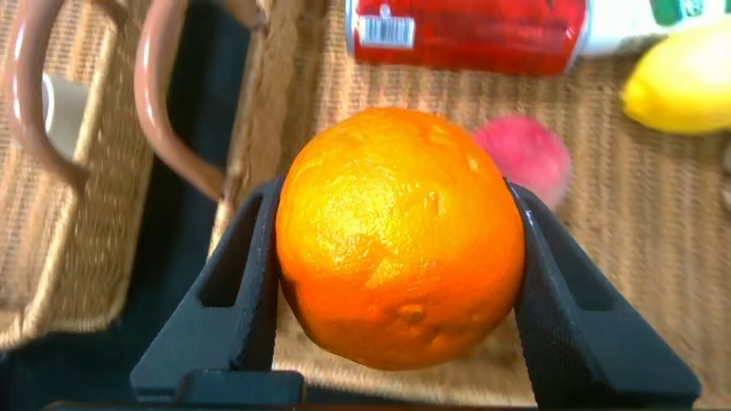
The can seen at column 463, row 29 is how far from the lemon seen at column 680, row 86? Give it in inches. 5.2 inches
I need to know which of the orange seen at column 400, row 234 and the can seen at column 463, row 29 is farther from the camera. The can
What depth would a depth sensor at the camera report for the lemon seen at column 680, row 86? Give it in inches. 8.6 inches
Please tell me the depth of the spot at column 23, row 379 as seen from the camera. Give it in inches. 10.4 inches
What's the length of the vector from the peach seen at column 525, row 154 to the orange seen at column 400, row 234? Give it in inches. 6.0 inches
